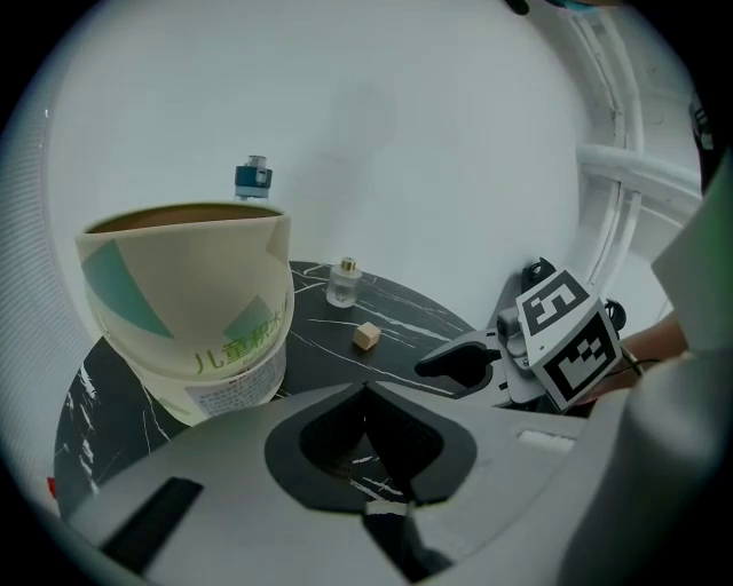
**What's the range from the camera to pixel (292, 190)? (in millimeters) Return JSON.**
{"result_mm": 496}

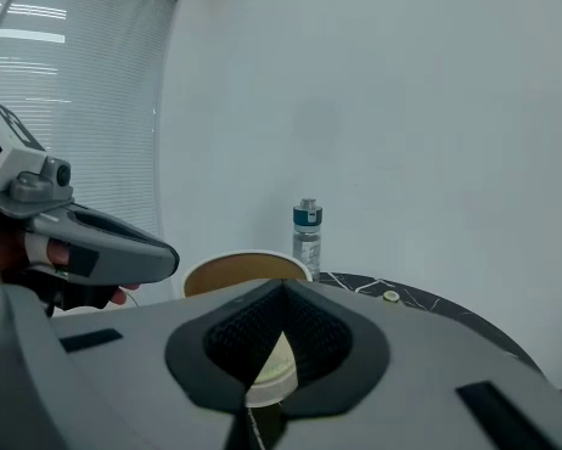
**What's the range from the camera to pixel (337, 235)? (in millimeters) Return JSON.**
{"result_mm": 669}

